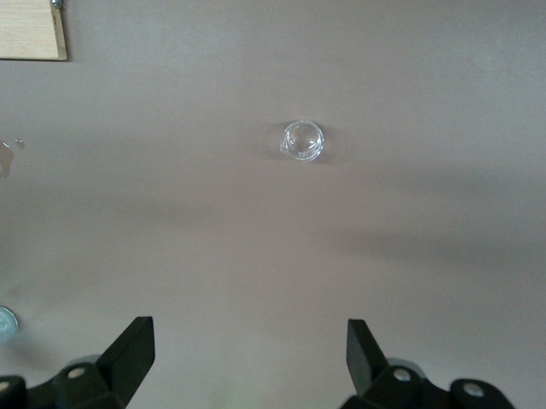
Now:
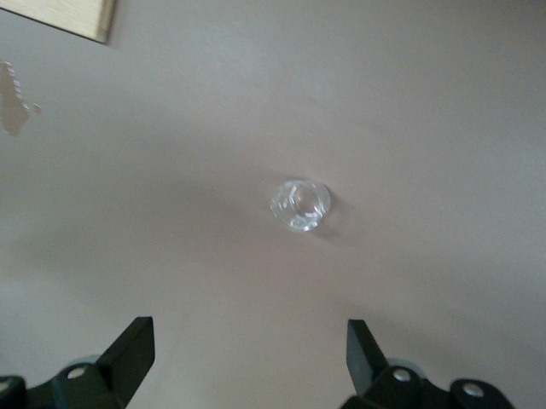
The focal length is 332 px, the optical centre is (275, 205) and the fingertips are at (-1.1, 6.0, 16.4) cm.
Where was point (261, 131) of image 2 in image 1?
[245, 94]
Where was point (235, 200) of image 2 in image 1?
[242, 159]
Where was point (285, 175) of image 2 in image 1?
[277, 123]
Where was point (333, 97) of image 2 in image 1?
[296, 46]
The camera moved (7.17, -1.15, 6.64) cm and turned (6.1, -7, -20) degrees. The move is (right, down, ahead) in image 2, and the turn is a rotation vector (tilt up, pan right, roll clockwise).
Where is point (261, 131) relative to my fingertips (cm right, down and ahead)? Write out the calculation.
In image 1: (245, 94)
Lens distortion: small
With the camera's turn undone = (245, 94) rotated by (-6.1, 7, 20) degrees = (318, 135)
Disparity in x = 318 - 261 = 57 px
Pixels from centre = 318 - 275 = 43 px
Depth = (focal length * move right - pixels from centre * move ahead) / disparity = (332 * 7.17 - 43 * 6.64) / 57 = (2380.44 - 285.52) / 57 = 2094.92 / 57 = 36.8 cm
Right of the camera = (x - centre x) * depth / focal length = (261 - 275) * 36.8 / 332 = -1.6 cm
Down from the camera = (y - centre y) * depth / focal length = (131 - 205) * 36.8 / 332 = -8.2 cm
Offset = (right, down, depth) - fingertips = (-1.6, -8.2, 36.8) - (-1.1, 6.0, 16.4) = (-0.5, -14.2, 20.4) cm
Between the fingers? no
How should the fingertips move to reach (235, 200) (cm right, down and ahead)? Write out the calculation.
In image 1: (242, 159)
Lens distortion: small
With the camera's turn undone = (242, 159) rotated by (-6.1, 7, 20) degrees = (293, 193)
Disparity in x = 293 - 235 = 58 px
Pixels from centre = 293 - 275 = 18 px
Depth = (focal length * move right - pixels from centre * move ahead) / disparity = (332 * 7.17 - 18 * 6.64) / 58 = (2380.44 - 119.52) / 58 = 2260.92 / 58 = 39.0 cm
Right of the camera = (x - centre x) * depth / focal length = (235 - 275) * 39.0 / 332 = -4.7 cm
Down from the camera = (y - centre y) * depth / focal length = (200 - 205) * 39.0 / 332 = -0.6 cm
Offset = (right, down, depth) - fingertips = (-4.7, -0.6, 39.0) - (-1.1, 6.0, 16.4) = (-3.6, -6.6, 22.6) cm
Between the fingers? no
